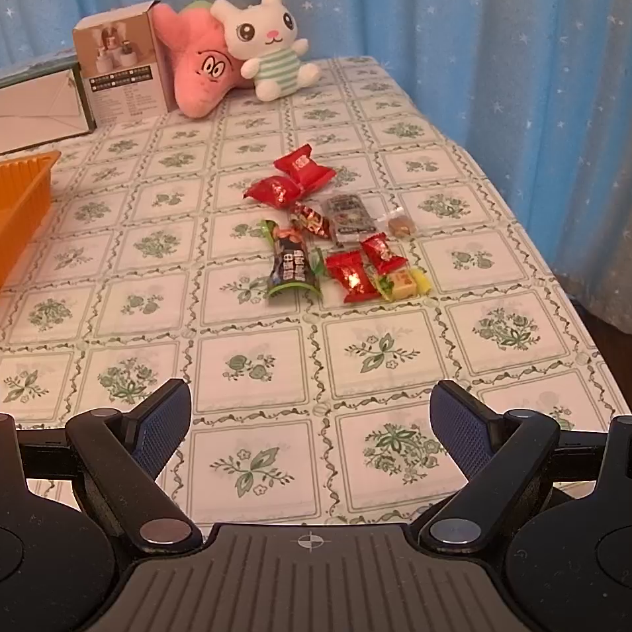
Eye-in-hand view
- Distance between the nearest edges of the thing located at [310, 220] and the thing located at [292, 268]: 1.0 centimetres
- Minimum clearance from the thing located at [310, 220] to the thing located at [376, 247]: 4.6 centimetres
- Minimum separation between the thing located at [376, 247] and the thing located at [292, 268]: 4.8 centimetres
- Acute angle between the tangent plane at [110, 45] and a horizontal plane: 87°
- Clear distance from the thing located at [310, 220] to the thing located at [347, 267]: 5.3 centimetres
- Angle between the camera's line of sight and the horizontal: 47°
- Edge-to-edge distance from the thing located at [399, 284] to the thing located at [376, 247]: 1.2 centimetres
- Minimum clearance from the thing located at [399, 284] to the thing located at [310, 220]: 8.1 centimetres
